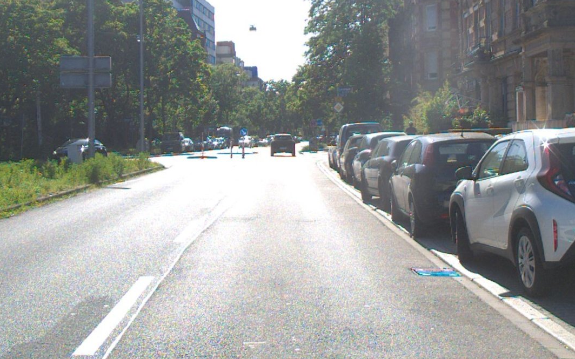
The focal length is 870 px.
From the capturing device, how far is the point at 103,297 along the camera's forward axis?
8303mm

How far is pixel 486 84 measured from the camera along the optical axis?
42742 mm

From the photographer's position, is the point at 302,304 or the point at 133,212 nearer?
the point at 302,304

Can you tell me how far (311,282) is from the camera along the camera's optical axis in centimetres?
926

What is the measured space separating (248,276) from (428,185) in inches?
165

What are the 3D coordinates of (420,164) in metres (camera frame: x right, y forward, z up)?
(2.02, 13.32, 0.22)

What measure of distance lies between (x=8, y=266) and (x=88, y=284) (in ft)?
5.55

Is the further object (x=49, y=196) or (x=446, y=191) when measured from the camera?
(x=49, y=196)

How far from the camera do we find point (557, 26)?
2754cm

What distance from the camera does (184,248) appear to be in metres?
11.8

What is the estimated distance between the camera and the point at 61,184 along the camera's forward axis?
22365mm

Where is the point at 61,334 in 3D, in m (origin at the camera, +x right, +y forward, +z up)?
(-1.77, 6.90, -1.15)

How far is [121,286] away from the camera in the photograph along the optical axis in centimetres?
888

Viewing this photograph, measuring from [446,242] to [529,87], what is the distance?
63.7 ft

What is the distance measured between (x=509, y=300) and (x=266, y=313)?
94.1 inches

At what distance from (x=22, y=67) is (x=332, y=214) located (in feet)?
147

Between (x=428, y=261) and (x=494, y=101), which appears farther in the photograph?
(x=494, y=101)

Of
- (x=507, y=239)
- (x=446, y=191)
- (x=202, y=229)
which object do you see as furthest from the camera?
(x=202, y=229)

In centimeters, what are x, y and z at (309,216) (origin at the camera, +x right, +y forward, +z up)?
(43, 1672, -67)

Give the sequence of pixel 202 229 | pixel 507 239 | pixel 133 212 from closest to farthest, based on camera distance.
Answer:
pixel 507 239 < pixel 202 229 < pixel 133 212

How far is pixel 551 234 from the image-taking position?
7.88 metres

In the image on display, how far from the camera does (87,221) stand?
1540 centimetres

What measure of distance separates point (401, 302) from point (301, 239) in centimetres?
460
